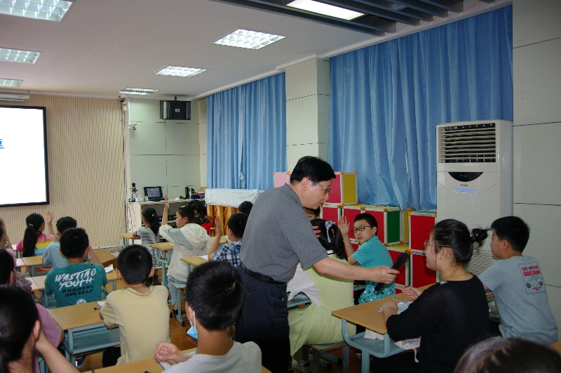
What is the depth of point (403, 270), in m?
2.100
